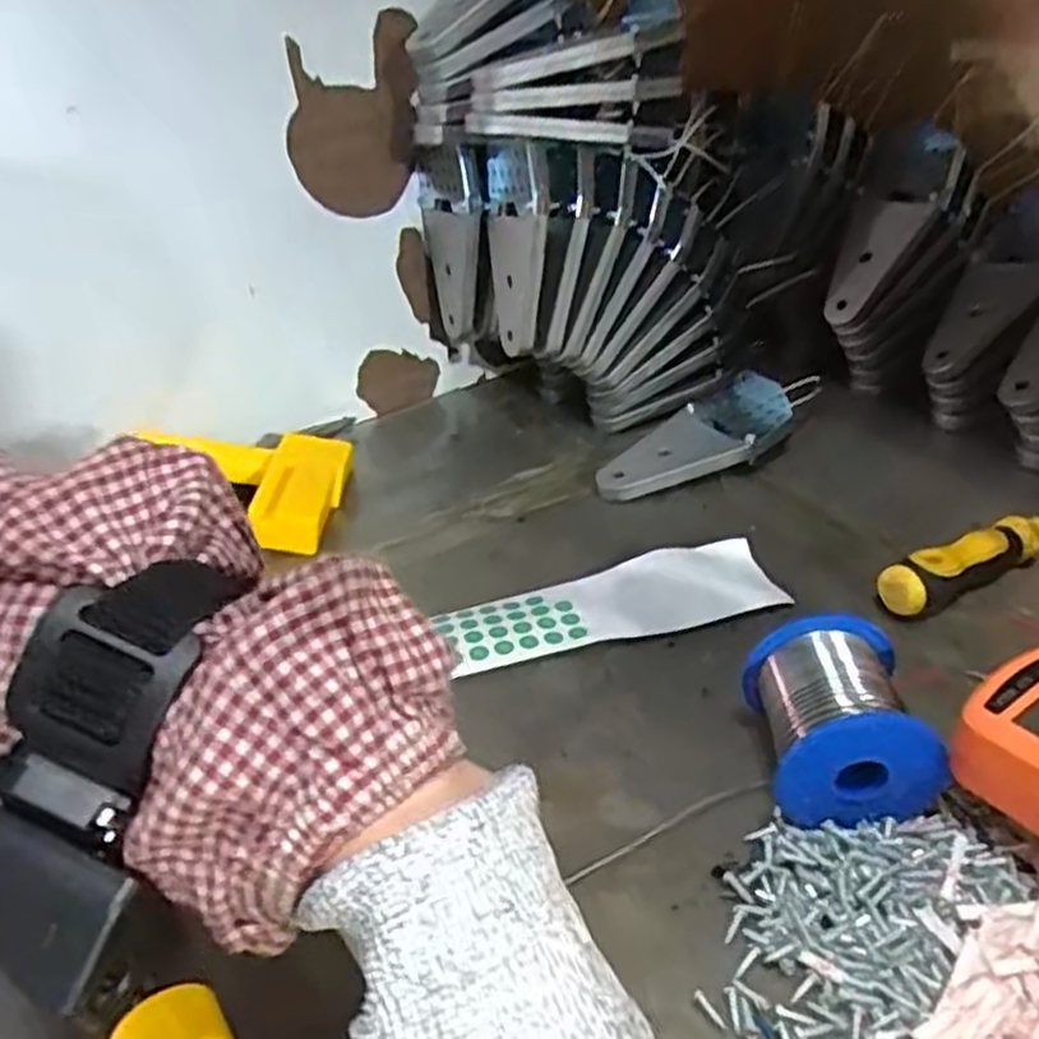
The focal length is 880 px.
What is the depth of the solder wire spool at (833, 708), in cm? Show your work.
Edge pixels: (818, 614), (877, 820)
Physical size ≈ 8.7 cm
Apparent size = √((877 - 818)² + (820 - 614)²) = 214 px
Distance from the camera = focal length × physical size / apparent size = 880 × 8.7 / 214 = 35.8 cm
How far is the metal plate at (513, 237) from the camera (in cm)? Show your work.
Edge pixels: (517, 142), (517, 357)
Physical size ≈ 14.2 cm
Apparent size = 357 - 142 = 215 px
Distance from the camera = focal length × physical size / apparent size = 880 × 14.2 / 215 = 58.1 cm
